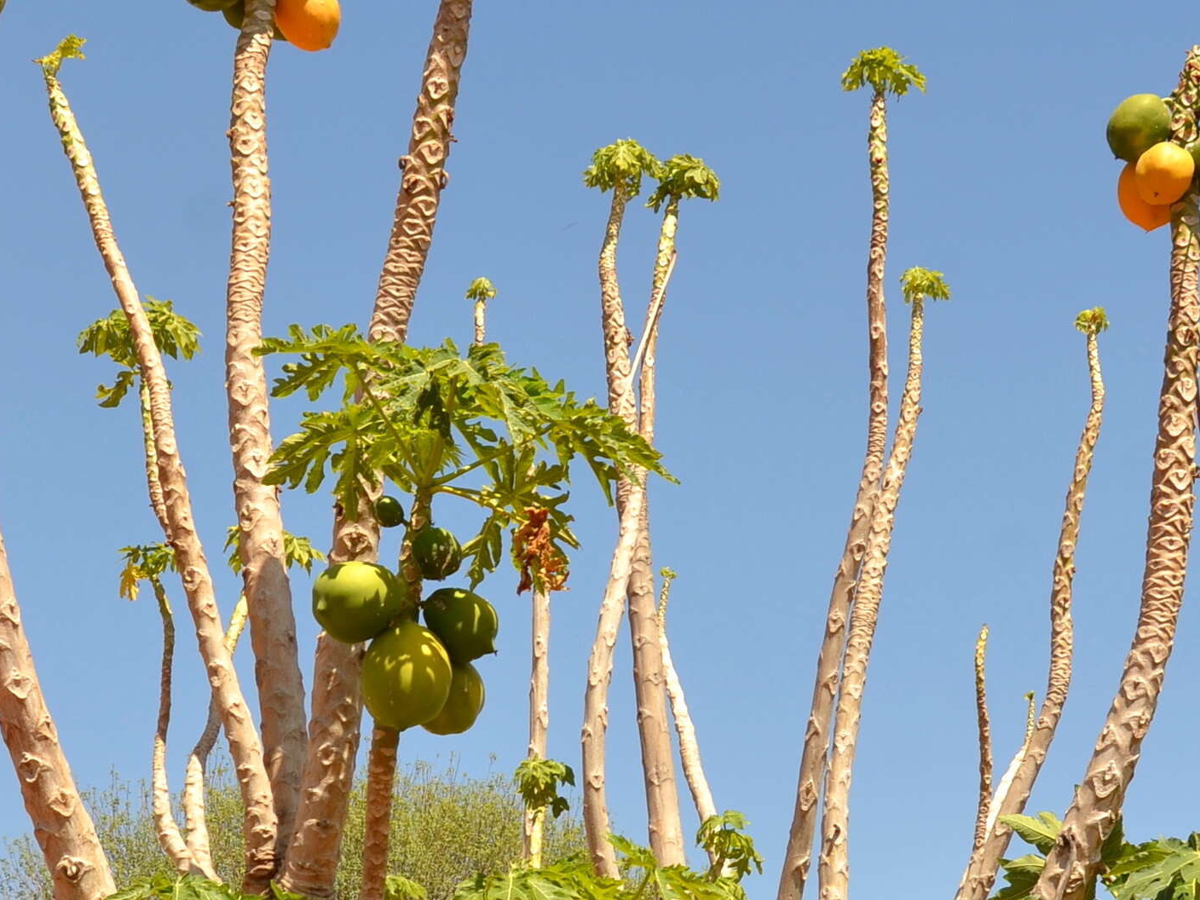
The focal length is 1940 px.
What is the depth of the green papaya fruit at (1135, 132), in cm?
548.8
